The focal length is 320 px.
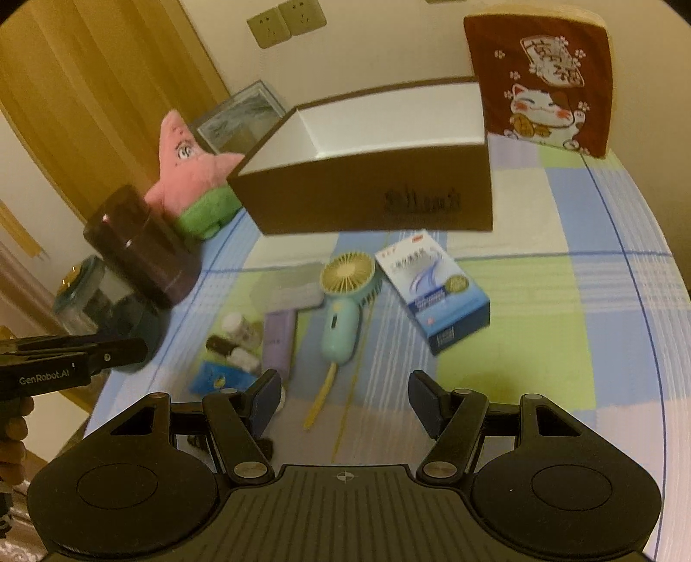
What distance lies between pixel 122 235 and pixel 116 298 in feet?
0.294

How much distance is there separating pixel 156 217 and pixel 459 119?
0.508 meters

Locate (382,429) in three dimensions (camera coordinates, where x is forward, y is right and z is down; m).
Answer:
(0.258, 0.033, 0.111)

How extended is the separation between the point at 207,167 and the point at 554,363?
55.7 cm

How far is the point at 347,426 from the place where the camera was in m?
0.271

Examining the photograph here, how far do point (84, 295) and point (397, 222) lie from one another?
411 mm

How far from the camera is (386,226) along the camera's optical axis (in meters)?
0.396

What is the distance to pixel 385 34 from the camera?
490mm

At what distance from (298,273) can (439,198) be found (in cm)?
20.0

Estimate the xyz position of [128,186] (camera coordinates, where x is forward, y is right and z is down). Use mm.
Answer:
(374, -315, -163)

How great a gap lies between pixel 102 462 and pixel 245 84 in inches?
33.07

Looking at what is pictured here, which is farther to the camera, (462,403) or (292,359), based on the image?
(292,359)

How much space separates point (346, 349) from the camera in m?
0.299

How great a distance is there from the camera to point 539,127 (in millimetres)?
390

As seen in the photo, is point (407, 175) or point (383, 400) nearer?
point (383, 400)

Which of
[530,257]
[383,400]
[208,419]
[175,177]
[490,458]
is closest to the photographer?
[208,419]

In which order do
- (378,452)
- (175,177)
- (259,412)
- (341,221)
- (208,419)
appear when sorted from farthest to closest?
1. (175,177)
2. (341,221)
3. (378,452)
4. (259,412)
5. (208,419)

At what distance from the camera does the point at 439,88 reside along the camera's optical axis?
41.9 cm

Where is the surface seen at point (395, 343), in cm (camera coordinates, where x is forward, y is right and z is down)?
(30.7, 5.0, 4.2)

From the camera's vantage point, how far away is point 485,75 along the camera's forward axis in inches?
15.06

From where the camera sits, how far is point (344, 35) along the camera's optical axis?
1.673ft

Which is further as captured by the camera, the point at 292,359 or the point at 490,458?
the point at 292,359

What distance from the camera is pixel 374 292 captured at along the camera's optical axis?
347 millimetres
